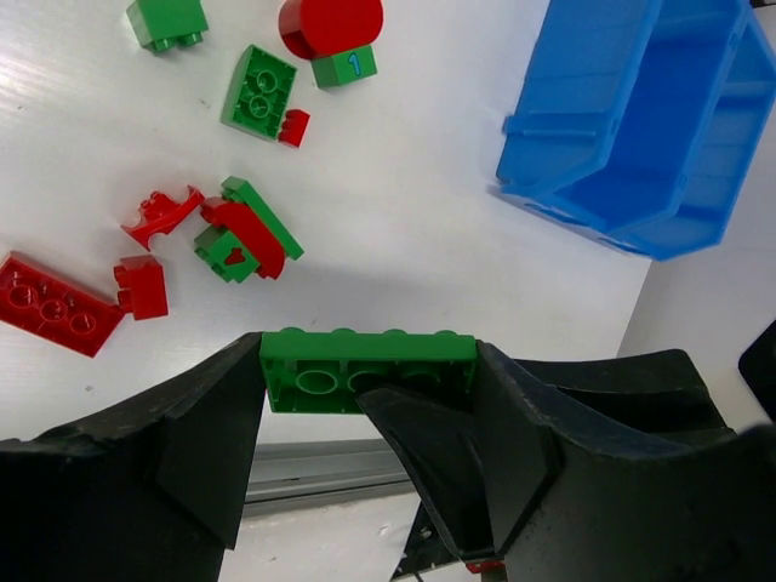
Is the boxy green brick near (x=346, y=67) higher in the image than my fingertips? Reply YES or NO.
YES.

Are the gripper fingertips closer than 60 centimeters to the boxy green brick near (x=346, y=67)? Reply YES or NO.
YES.

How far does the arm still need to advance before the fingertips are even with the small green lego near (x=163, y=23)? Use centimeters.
18.2 centimeters more.

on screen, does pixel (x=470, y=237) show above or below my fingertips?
Pixel (x=470, y=237) appears above the fingertips in the 2D image.

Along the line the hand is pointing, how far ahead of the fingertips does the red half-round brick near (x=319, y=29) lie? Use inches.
9.1 inches.

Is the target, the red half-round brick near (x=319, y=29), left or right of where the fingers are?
I'm going with left.

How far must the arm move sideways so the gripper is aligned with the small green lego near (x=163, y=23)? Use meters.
Something like 0.112 meters to the left.

